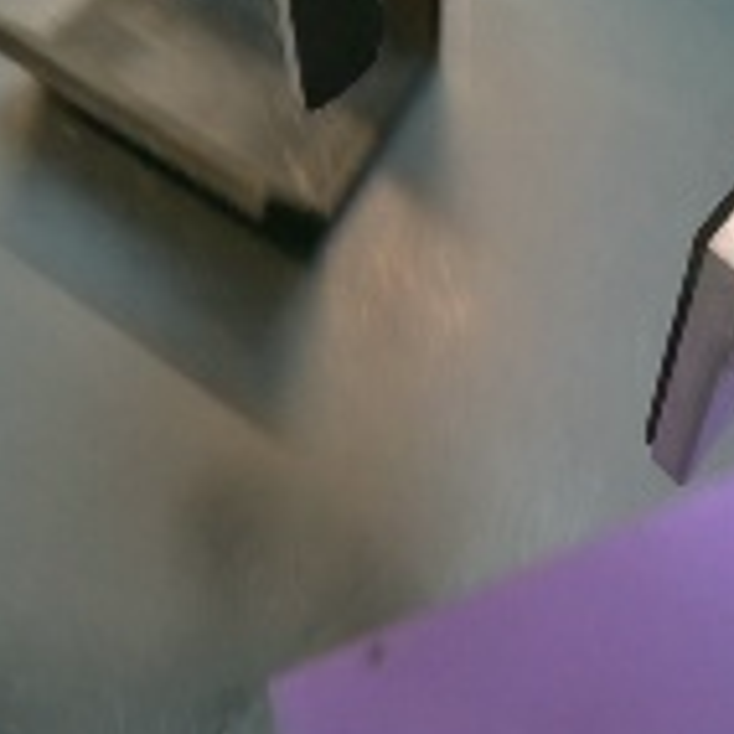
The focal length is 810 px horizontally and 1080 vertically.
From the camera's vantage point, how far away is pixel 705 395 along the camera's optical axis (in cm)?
12.1

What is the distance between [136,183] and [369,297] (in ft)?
0.279

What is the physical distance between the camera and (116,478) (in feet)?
0.755

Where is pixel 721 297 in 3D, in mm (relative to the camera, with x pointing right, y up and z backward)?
(50, 7, -109)

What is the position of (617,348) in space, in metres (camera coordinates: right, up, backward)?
(0.078, 0.004, -0.244)

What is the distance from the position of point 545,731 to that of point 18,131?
231 mm

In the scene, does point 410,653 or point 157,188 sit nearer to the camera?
point 410,653

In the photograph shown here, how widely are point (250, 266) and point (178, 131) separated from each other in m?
0.040

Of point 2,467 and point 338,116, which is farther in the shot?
point 338,116

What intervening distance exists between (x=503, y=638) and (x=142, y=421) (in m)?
0.119

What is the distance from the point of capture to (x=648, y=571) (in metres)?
0.176

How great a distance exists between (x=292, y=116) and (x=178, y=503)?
0.360 ft

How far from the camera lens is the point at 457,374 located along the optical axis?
24.1 cm

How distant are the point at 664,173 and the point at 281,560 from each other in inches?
6.53

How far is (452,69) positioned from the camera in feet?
0.980

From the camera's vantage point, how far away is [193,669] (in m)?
0.206

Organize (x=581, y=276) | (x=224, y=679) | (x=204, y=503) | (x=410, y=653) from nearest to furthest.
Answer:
(x=410, y=653)
(x=224, y=679)
(x=204, y=503)
(x=581, y=276)

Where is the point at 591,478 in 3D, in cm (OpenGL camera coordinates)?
(6.4, -2.4, -22.5)

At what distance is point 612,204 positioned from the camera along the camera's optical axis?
0.884 feet

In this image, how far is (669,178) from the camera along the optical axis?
274mm

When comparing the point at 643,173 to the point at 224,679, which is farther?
the point at 643,173

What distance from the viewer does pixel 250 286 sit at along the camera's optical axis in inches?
10.13

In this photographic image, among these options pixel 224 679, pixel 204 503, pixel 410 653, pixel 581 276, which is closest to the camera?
pixel 410 653
